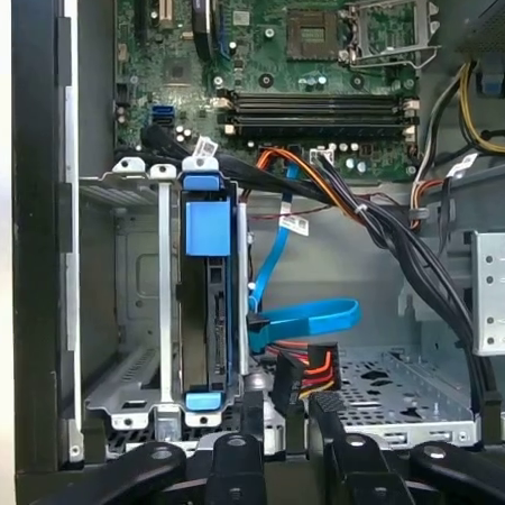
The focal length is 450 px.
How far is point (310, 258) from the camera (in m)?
0.378
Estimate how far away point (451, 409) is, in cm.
24.7
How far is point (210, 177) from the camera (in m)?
0.210
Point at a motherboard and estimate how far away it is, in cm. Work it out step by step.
Location: (251, 58)
Endpoints: (117, 74), (416, 74)
Apparent size = 416 - 117 = 299 px
Physical size ~ 24.3 cm
Distance = focal length * physical size / apparent size = 450 * 24.3 / 299 = 36.6 cm
